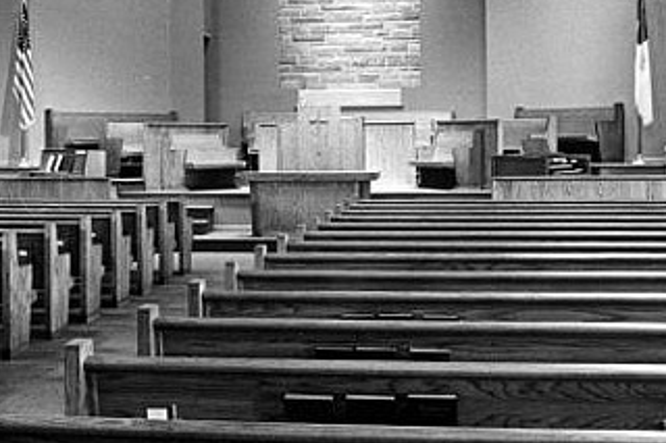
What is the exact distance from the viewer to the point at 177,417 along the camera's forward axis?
2.17m

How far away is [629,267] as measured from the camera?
394cm

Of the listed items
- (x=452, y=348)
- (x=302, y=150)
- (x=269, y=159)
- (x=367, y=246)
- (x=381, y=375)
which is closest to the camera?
(x=381, y=375)

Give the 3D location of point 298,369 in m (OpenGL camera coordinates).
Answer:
(-0.06, -0.24, -2.12)

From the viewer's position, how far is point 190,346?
2689mm

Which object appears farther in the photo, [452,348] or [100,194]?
[100,194]

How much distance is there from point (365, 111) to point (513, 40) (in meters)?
1.77

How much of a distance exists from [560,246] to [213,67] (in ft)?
34.0

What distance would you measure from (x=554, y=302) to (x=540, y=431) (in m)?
1.43

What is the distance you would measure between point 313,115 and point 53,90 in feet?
19.5

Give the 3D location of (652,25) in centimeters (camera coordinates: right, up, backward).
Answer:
(333, 204, -1330)

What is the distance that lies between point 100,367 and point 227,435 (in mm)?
498

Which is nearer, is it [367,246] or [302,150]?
[367,246]

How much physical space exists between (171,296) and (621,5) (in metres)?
7.86

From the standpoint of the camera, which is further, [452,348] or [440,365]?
[452,348]

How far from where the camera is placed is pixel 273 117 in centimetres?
1375

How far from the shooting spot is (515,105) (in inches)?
540

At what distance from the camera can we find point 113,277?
6.68 m

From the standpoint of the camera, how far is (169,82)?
13.9 metres

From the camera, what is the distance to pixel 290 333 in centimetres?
263

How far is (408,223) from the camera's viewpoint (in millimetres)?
5593

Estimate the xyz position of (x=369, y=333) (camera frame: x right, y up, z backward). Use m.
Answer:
(0.07, -0.23, -2.62)

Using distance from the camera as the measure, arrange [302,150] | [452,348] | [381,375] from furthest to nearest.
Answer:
[302,150]
[452,348]
[381,375]
